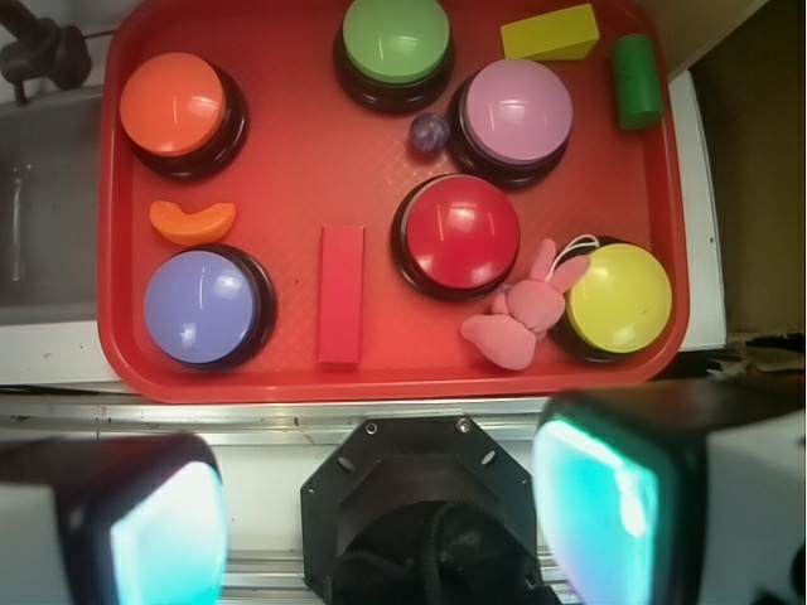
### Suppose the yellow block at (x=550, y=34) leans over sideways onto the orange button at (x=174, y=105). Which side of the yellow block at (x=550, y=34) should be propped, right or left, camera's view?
left

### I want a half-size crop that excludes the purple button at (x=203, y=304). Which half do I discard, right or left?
left

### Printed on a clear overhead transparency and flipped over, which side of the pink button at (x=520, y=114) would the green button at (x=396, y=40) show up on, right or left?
right

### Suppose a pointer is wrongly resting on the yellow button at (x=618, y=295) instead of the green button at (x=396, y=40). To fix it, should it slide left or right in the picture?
left

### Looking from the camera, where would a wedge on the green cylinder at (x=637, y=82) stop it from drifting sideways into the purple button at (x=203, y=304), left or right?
left

